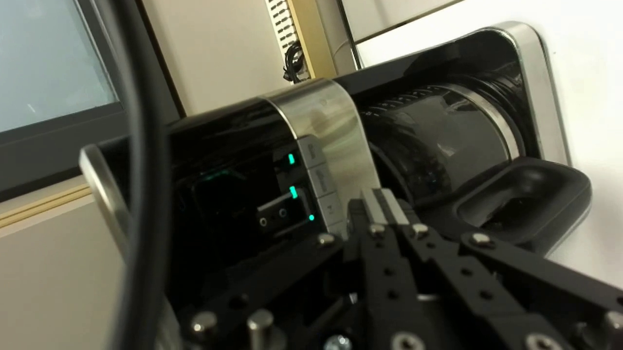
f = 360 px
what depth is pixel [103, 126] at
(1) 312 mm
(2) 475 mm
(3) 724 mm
(2)

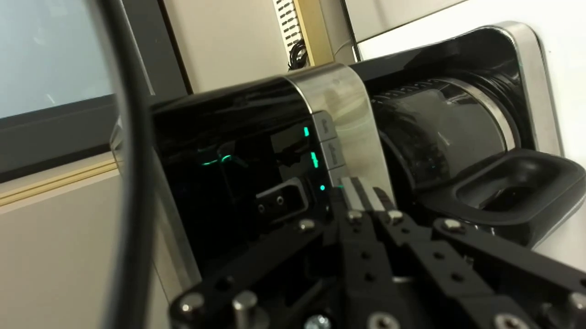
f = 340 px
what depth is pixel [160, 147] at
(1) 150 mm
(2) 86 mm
(1)

